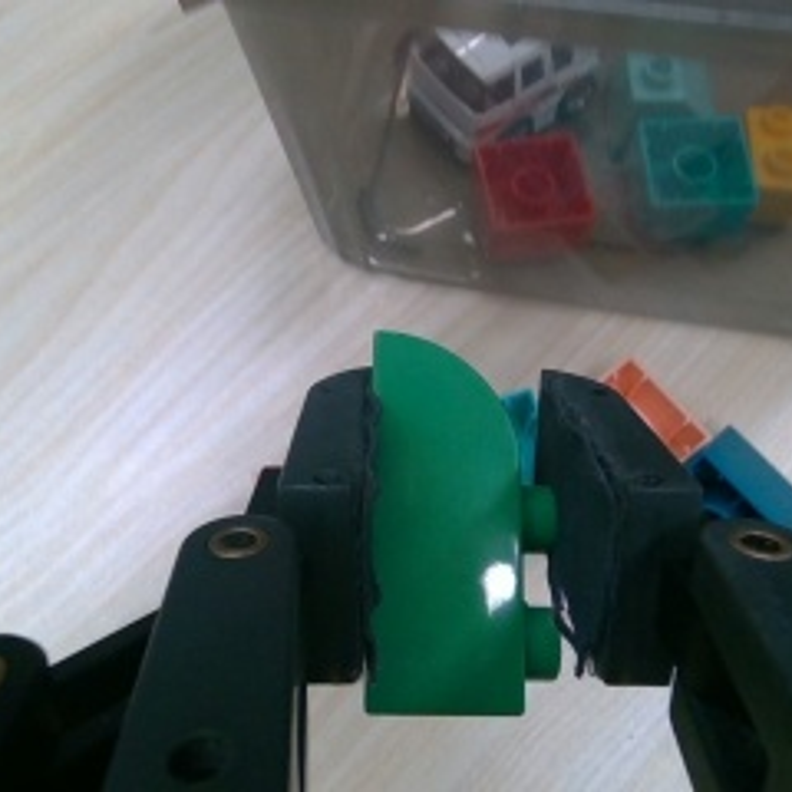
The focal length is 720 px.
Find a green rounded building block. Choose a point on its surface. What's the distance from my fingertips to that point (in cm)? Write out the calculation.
Where the fingertips would meet: pixel (456, 443), depth ≈ 11.4 cm
Green rounded building block: pixel (460, 638), depth ≈ 8.6 cm
Ahead = object depth − fingertip depth = 8.6 − 11.4 = -2.8 cm
Right of the fingertips ≈ -0.2 cm
Down from the fingertips ≈ 2.2 cm
Distance = √(ahead² + right² + down²) = √((-2.8)² + (-0.2)² + 2.2²) = 3.6 cm
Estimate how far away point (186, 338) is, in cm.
23.2
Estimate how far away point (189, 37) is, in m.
0.278
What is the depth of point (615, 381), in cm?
20.2
